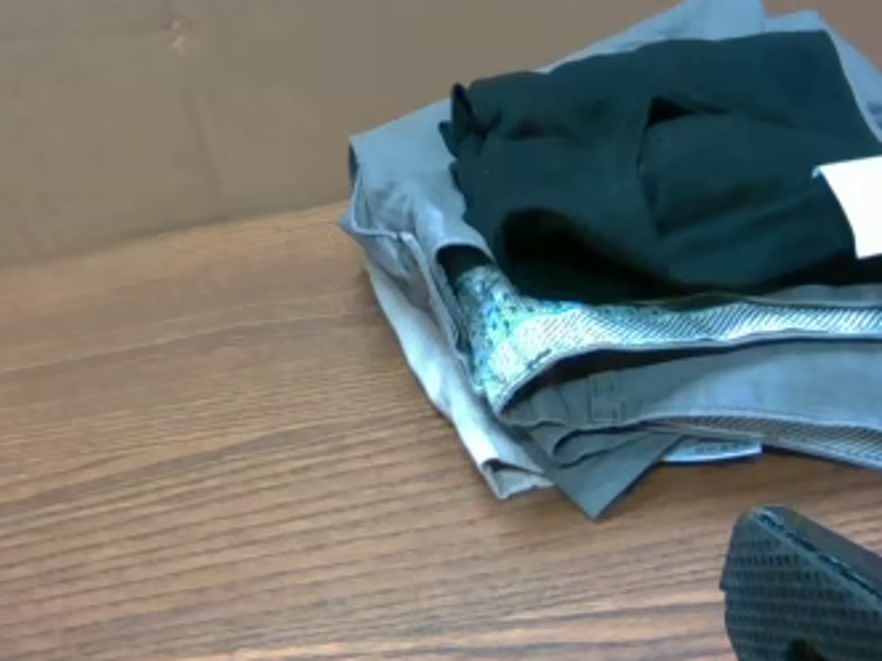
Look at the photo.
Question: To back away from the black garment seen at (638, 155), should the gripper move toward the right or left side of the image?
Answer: Left.

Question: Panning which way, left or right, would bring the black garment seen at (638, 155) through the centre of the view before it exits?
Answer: Right.

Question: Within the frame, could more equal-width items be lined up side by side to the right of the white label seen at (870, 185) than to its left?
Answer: No.

